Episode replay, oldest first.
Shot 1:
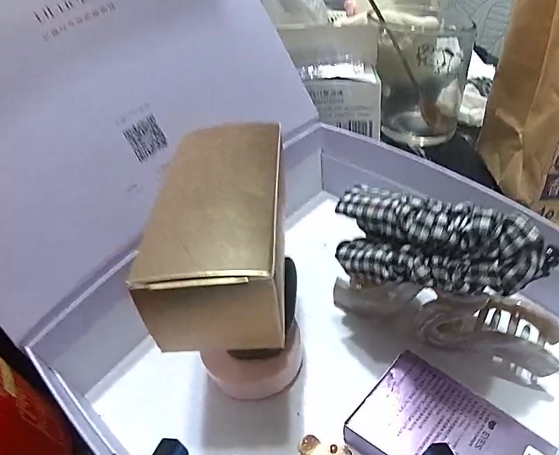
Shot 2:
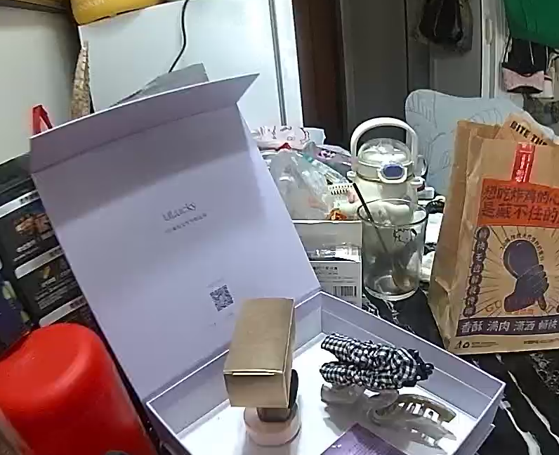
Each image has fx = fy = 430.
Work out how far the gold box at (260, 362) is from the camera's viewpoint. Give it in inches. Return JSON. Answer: {"value_in": 11.6}
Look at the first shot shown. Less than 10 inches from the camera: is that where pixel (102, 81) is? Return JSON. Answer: {"value": true}
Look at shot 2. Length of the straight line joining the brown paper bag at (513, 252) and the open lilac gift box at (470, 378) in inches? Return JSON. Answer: {"value_in": 5.1}
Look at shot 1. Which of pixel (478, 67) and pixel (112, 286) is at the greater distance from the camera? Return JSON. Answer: {"value": "pixel (478, 67)"}
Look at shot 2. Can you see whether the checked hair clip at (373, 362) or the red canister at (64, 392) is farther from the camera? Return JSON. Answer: {"value": "checked hair clip"}
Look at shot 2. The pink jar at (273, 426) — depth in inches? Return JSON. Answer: {"value_in": 13.3}
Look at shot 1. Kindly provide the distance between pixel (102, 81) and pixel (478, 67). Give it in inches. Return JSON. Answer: {"value_in": 18.0}
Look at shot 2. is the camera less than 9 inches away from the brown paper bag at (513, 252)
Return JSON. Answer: {"value": false}
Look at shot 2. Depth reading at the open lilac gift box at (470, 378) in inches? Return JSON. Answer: {"value_in": 13.2}
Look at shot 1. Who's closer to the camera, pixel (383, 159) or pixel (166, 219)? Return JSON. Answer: {"value": "pixel (166, 219)"}
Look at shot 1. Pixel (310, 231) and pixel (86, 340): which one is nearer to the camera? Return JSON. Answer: {"value": "pixel (86, 340)"}
